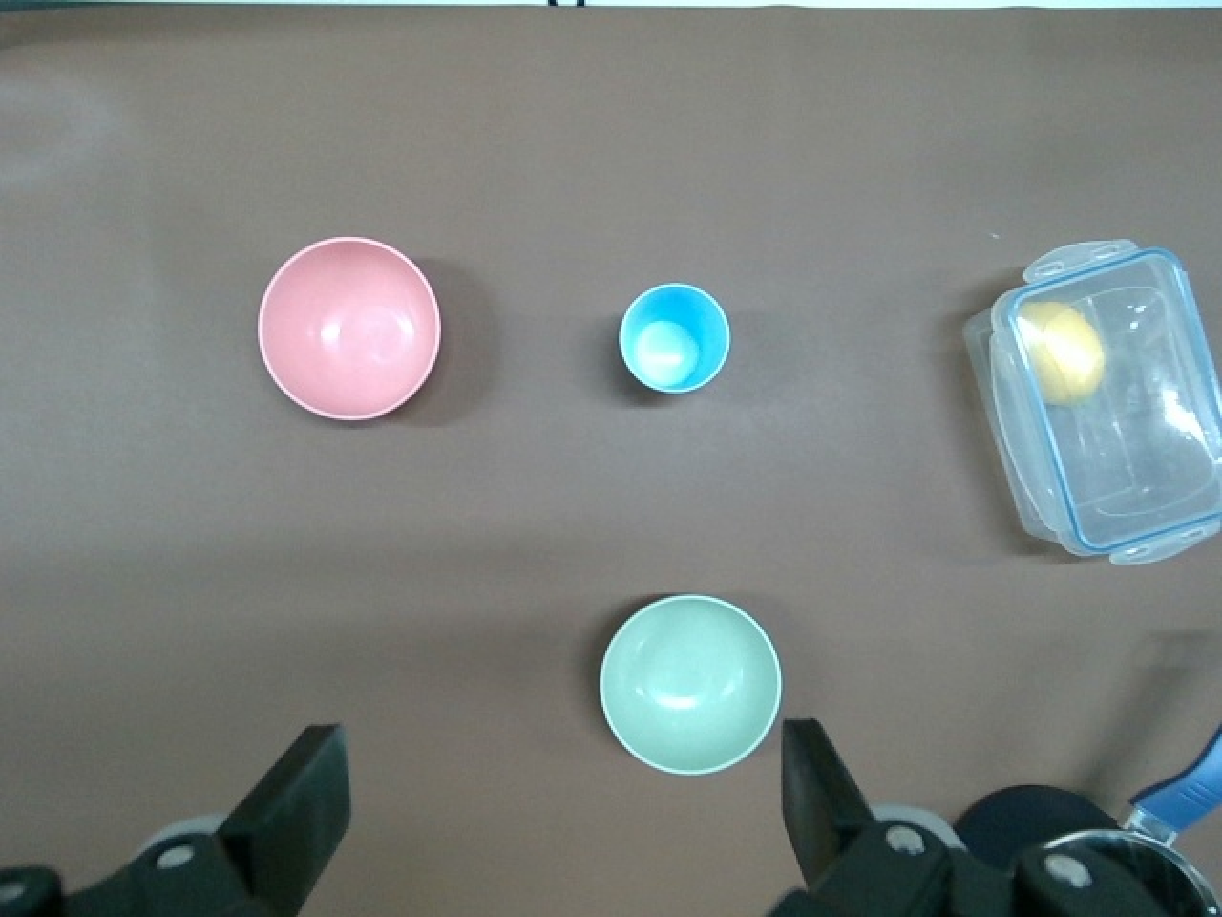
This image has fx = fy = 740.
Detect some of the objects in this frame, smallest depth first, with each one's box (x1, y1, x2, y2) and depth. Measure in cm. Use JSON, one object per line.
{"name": "yellow ball", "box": [1018, 302, 1106, 405], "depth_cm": 55.0}
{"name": "clear plastic container", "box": [964, 241, 1222, 564], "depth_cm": 55.5}
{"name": "pink bowl", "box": [258, 237, 441, 420], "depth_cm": 58.0}
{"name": "blue cup", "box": [619, 283, 731, 394], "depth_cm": 59.0}
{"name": "mint green bowl", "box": [600, 594, 783, 776], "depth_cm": 59.2}

